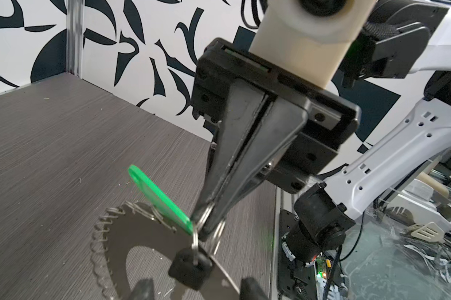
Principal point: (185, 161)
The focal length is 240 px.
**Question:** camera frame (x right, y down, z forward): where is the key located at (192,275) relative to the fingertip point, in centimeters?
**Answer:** [0.0, -0.1, 1.4]

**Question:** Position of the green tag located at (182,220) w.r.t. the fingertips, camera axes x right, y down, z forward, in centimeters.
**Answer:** [-0.5, -2.3, 1.4]

